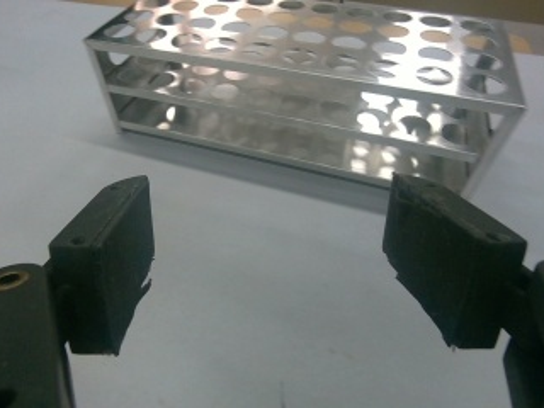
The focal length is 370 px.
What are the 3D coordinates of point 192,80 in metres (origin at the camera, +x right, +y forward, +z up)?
(-0.049, 0.224, 0.076)

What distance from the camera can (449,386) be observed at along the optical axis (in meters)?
0.161

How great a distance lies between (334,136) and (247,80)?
61mm

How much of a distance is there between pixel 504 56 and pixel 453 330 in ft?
0.627

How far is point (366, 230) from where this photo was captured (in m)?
0.217

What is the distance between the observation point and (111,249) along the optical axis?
0.072m

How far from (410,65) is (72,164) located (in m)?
0.222

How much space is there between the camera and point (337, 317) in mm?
180

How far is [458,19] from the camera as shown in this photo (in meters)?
0.241

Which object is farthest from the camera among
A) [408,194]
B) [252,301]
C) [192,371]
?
[252,301]

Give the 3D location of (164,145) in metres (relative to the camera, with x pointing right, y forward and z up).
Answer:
(-0.079, 0.264, 0.043)

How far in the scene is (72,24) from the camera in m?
0.410

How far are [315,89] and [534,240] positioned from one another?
14.8 centimetres

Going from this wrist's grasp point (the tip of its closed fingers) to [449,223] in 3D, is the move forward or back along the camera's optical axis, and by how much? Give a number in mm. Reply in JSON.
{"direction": "back", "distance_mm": 37}

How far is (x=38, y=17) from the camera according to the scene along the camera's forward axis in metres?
0.421

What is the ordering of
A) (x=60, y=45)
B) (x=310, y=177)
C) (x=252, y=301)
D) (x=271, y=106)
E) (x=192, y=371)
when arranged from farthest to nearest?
(x=60, y=45)
(x=310, y=177)
(x=271, y=106)
(x=252, y=301)
(x=192, y=371)

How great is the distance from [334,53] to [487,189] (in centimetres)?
13.2

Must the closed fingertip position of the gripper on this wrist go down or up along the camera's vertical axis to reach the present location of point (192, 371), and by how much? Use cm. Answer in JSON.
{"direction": "down", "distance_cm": 6.7}

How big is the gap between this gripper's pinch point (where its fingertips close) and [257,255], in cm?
9.2

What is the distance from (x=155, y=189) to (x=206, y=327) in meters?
0.101

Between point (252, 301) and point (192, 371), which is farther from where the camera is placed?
point (252, 301)

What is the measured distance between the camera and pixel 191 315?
0.578ft

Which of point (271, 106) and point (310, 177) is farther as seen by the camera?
point (310, 177)

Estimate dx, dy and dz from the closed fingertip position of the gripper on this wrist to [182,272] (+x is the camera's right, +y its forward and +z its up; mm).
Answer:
(-47, 80, -30)

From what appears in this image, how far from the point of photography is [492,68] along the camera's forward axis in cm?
19.8

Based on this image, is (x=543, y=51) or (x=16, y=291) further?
(x=543, y=51)

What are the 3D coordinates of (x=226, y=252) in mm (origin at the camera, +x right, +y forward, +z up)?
(-25, 202, -27)
